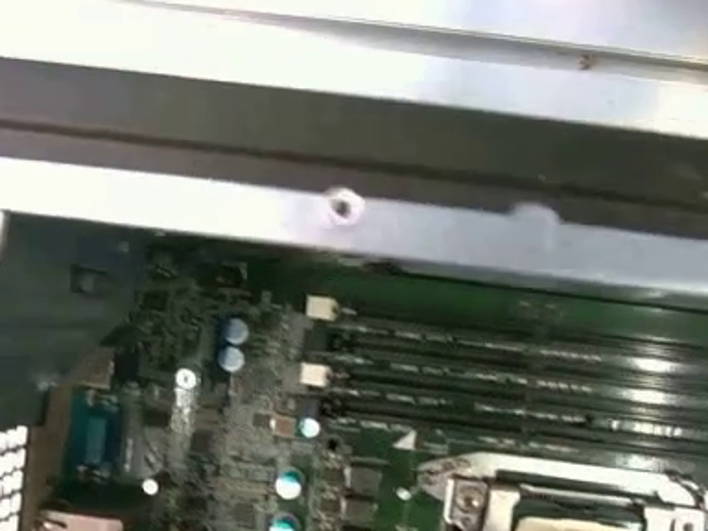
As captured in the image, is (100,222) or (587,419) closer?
(100,222)

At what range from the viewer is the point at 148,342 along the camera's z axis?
236 millimetres

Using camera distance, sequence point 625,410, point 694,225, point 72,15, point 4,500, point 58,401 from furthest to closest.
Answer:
point 72,15
point 625,410
point 58,401
point 4,500
point 694,225

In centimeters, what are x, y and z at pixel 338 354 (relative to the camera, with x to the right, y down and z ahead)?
(-0.5, 2.8, 22.9)

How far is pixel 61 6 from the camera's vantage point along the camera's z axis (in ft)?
0.874

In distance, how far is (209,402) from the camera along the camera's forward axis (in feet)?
0.769

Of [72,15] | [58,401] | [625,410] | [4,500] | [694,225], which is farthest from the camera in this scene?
[72,15]

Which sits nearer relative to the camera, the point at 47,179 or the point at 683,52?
the point at 47,179

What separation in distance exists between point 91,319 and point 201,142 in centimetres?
9.4

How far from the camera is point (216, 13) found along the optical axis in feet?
0.880

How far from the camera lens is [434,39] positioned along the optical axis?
10.62 inches

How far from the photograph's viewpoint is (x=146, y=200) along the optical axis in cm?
8.9

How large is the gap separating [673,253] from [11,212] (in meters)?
0.081

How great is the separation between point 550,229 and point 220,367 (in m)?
0.165

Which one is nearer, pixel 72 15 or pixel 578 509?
pixel 578 509

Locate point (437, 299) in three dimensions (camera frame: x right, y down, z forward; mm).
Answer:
(27, 11, 236)

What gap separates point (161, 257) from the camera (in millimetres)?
238

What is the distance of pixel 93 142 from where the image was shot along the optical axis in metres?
0.089

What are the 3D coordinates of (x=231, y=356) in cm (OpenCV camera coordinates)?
(-3.9, 2.9, 22.8)

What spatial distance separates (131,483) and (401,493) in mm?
87

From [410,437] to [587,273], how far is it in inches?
6.12

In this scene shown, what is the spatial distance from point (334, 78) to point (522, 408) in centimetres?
13.3

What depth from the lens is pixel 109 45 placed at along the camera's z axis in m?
0.265
